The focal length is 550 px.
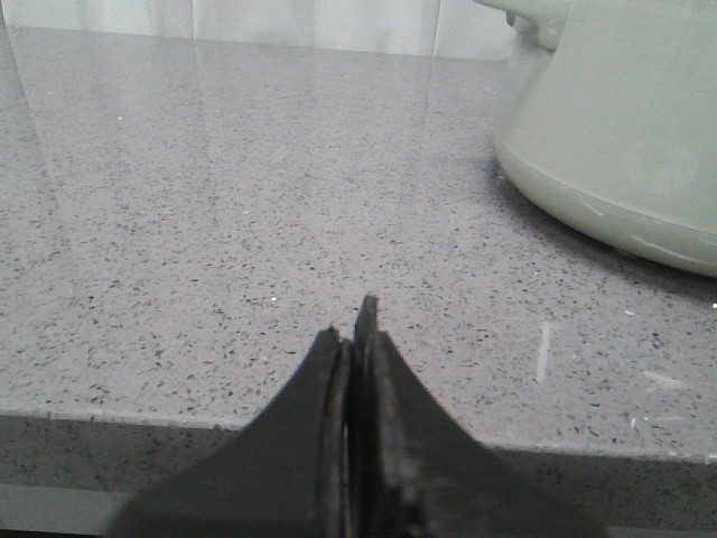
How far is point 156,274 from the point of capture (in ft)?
0.84

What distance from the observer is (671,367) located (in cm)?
21.9

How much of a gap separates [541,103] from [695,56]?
0.08 metres

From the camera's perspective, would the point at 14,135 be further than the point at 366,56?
No

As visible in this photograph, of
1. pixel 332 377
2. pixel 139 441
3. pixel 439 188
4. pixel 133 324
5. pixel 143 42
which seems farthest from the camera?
pixel 143 42

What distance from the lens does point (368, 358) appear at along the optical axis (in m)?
0.11

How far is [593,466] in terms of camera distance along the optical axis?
0.18m

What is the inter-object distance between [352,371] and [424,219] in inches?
8.13

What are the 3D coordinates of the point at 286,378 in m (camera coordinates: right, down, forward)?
(-0.027, 0.049, 0.201)

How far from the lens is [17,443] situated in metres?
0.19

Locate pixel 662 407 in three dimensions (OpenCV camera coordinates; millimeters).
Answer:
(109, 59, 199)

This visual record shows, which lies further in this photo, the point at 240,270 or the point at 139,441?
the point at 240,270

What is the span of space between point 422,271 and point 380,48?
54.3 centimetres

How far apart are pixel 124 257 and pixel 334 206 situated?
0.391 feet

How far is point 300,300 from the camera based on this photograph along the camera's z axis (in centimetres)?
24.3

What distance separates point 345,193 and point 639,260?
0.17 meters

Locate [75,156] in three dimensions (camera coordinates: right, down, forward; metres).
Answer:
(-0.191, -0.059, 0.373)

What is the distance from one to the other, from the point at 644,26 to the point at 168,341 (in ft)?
0.77

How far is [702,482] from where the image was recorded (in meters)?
0.18

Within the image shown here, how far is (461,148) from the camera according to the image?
0.43 m

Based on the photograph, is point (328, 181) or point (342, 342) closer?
point (342, 342)

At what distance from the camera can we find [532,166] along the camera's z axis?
0.29m

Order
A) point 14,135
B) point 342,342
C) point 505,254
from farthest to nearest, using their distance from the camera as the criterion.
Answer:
point 14,135 > point 505,254 > point 342,342
